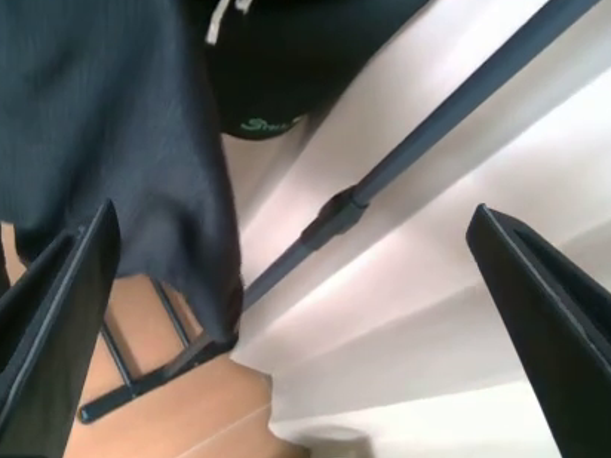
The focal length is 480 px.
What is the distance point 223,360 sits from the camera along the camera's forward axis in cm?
114.8

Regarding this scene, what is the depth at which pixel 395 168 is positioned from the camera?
16.56 inches

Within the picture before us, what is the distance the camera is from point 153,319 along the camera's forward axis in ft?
3.648

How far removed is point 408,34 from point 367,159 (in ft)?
0.588

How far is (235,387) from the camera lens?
44.59 inches

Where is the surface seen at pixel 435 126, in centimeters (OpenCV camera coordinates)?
(9.9, -7.8, 37.9)

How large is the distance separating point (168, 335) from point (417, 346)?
2.067 ft

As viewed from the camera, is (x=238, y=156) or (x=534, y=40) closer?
(x=534, y=40)

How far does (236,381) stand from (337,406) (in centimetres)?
35.1

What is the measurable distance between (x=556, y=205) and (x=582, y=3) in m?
0.299

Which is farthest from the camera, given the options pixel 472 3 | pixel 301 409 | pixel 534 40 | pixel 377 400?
pixel 301 409

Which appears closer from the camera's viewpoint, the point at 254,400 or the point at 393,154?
the point at 393,154

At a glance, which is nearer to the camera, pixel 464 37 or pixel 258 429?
pixel 464 37

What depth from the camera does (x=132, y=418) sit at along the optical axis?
991 mm

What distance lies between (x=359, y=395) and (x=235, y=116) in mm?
510

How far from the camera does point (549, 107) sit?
0.492 meters

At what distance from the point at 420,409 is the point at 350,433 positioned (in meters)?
0.258

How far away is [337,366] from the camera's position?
0.932m

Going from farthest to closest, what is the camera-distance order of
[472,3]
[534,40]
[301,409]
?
[301,409] → [472,3] → [534,40]

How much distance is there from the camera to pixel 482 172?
0.566m

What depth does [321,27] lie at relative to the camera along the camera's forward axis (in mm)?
565

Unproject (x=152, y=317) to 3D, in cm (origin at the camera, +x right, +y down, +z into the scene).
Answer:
(-37.0, 21.5, 111.2)

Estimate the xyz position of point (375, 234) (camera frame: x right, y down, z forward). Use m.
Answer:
(0.102, 0.010, 0.714)
